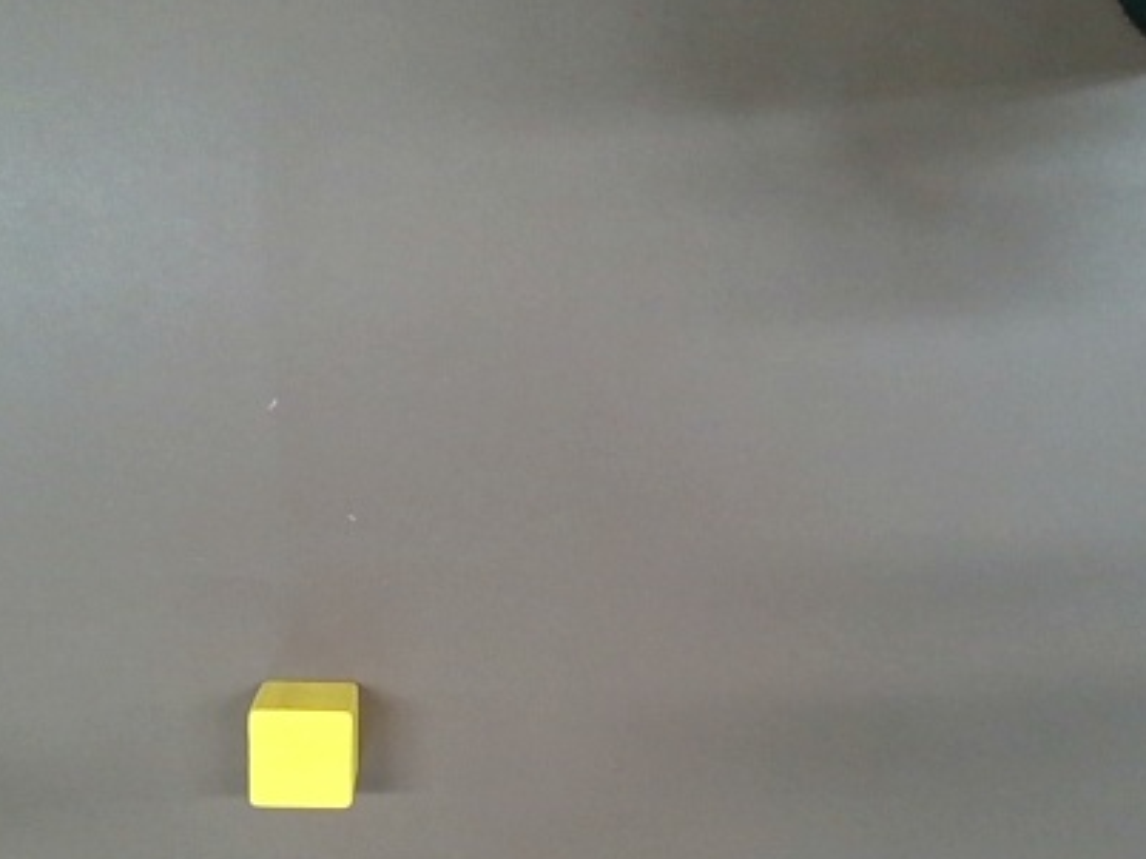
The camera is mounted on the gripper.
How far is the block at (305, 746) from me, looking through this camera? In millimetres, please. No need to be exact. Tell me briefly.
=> Roughly 526 mm from the viewpoint.
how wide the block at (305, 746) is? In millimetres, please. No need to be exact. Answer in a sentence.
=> I'd estimate 53 mm.
